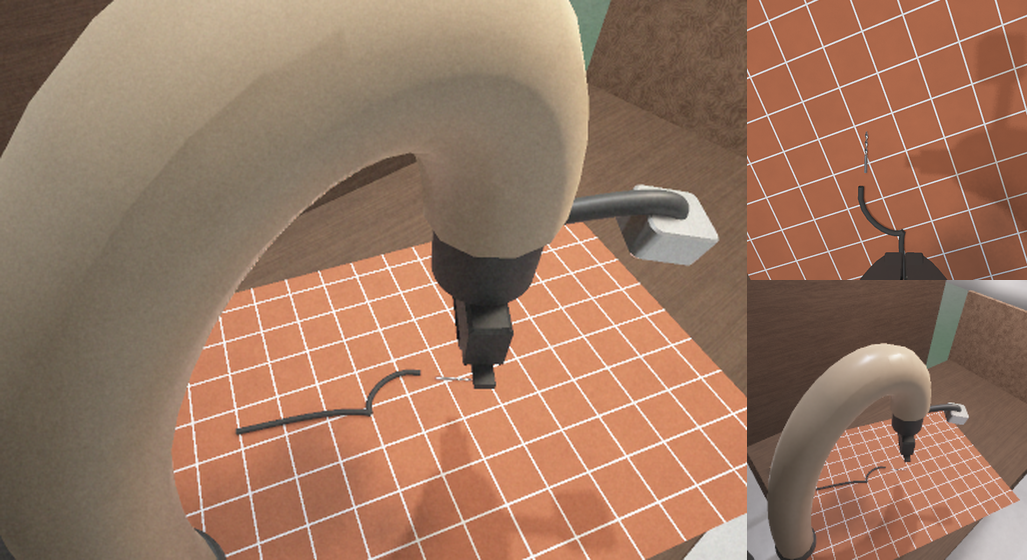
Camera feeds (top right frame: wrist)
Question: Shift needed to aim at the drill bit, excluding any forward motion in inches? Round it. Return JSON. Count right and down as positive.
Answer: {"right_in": -2, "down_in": 0}

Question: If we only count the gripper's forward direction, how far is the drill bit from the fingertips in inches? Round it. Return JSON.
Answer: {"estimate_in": 7}

